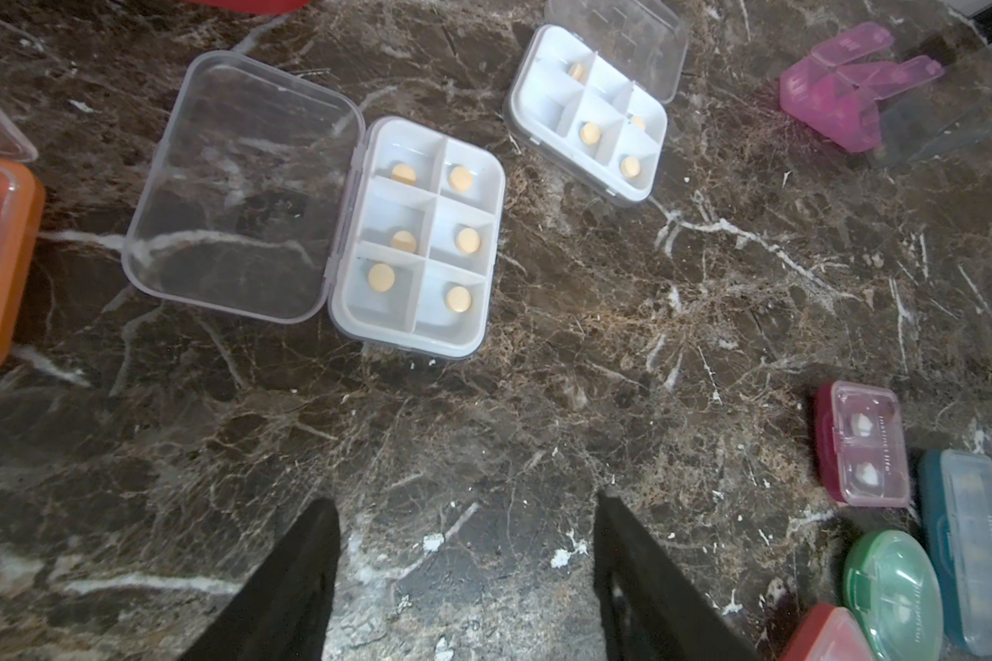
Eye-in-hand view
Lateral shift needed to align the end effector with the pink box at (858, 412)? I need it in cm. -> 24 centimeters right
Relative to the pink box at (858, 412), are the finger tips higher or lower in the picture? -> lower
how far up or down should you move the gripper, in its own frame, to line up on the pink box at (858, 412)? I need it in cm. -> 9 centimeters down
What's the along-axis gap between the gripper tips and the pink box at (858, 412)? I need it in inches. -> 5 inches
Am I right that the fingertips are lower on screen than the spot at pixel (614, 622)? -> no
